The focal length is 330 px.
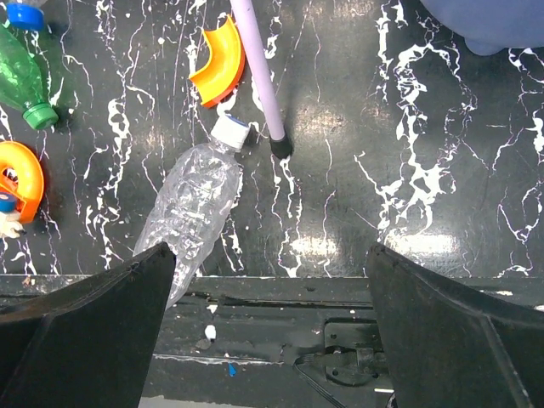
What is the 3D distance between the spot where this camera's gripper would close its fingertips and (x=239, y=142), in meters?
0.18

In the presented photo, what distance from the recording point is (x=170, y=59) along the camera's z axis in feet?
1.15

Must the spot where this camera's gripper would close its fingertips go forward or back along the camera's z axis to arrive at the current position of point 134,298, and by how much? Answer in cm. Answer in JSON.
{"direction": "back", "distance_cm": 4.1}

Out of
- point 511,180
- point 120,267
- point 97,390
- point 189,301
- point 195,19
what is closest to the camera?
point 97,390

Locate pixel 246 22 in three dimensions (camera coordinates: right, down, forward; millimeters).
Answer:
(-17, -120, 214)

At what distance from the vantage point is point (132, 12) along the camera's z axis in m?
0.35

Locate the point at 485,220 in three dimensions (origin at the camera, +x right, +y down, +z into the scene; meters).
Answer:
(0.195, 0.012, 0.302)

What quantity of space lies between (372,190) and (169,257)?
0.23 metres

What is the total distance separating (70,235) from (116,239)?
0.06 m

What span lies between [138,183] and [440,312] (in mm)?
353

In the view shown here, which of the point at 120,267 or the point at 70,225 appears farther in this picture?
the point at 70,225

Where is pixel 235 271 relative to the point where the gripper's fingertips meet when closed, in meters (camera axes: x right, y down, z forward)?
(-0.039, 0.050, 0.211)

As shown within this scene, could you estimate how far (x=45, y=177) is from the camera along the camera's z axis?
400mm

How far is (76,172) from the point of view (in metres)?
0.39

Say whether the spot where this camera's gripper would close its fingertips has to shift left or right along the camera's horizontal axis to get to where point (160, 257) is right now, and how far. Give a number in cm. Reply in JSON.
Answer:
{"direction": "left", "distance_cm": 4.3}

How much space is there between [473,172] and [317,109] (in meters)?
0.15

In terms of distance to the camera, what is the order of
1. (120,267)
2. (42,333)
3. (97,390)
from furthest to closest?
(120,267), (97,390), (42,333)

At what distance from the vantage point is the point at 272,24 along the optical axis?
0.33 m

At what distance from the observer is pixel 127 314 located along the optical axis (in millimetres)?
103

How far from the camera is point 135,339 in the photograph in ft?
0.35

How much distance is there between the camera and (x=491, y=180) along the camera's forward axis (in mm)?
298

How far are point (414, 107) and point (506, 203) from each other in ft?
0.39

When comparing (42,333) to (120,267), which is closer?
(42,333)

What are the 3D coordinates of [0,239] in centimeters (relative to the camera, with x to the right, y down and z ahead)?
(-35.1, 4.1, 42.4)

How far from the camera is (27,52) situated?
0.39 metres

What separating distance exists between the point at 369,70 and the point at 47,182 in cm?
38.8
